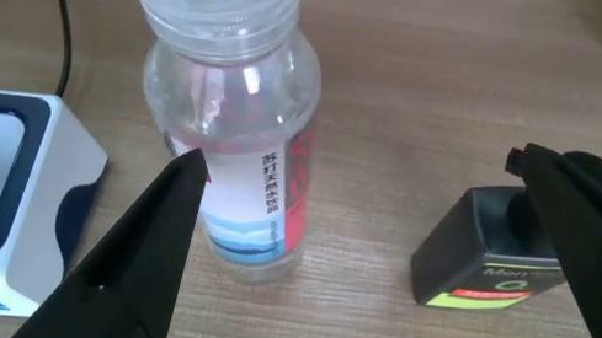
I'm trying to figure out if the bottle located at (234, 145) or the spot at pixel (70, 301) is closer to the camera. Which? The spot at pixel (70, 301).
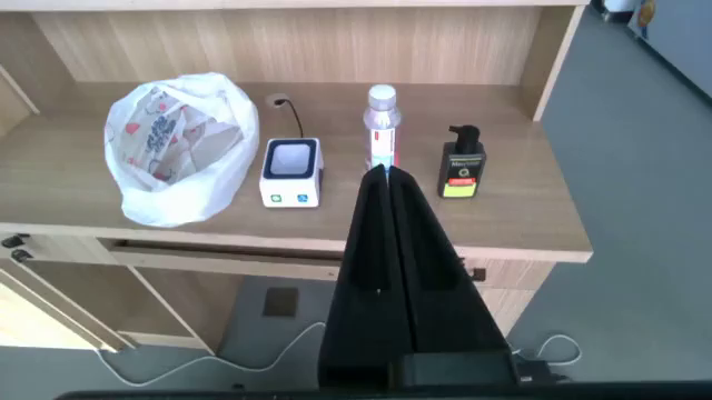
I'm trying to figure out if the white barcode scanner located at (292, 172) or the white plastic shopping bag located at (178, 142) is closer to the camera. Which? The white barcode scanner.
